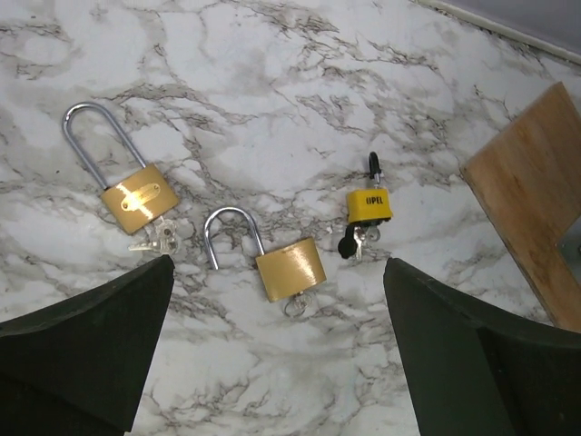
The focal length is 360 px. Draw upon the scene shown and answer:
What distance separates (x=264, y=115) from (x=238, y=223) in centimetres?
12.0

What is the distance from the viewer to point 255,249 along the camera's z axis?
37.8cm

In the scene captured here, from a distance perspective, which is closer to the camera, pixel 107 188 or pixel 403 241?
pixel 107 188

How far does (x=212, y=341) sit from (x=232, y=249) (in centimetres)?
9.5

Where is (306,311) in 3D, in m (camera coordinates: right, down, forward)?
(0.015, 0.098, 0.393)

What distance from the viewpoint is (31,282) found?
0.31m

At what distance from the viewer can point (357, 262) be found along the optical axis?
1.358ft

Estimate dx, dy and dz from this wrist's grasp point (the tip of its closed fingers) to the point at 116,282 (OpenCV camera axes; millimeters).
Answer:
(-49, 0, -38)

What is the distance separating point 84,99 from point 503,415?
386mm

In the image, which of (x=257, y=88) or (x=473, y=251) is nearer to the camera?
(x=257, y=88)

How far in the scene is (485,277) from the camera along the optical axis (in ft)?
1.55

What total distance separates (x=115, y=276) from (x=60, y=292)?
0.157ft

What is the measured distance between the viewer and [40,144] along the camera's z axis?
0.32m

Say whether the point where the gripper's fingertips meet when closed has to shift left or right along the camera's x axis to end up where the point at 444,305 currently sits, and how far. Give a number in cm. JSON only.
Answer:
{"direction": "right", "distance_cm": 4.7}

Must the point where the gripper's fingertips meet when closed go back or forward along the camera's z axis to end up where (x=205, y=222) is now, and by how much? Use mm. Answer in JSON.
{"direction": "forward", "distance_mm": 208}

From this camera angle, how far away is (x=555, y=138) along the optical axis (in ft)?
1.64

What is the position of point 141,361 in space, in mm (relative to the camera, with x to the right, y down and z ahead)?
(-52, 47, 120)

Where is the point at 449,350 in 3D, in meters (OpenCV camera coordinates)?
(0.041, 0.033, 0.092)

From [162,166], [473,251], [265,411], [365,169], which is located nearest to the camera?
[162,166]

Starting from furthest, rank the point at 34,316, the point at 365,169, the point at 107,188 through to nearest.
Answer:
the point at 365,169, the point at 107,188, the point at 34,316

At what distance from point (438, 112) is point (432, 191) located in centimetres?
10.3

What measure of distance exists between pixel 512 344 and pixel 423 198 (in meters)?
0.40

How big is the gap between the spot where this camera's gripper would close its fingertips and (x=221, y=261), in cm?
22.8

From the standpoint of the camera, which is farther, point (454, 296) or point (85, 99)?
point (85, 99)

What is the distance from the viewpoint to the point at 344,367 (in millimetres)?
405

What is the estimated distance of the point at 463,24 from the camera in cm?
47.2

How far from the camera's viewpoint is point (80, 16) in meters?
0.33
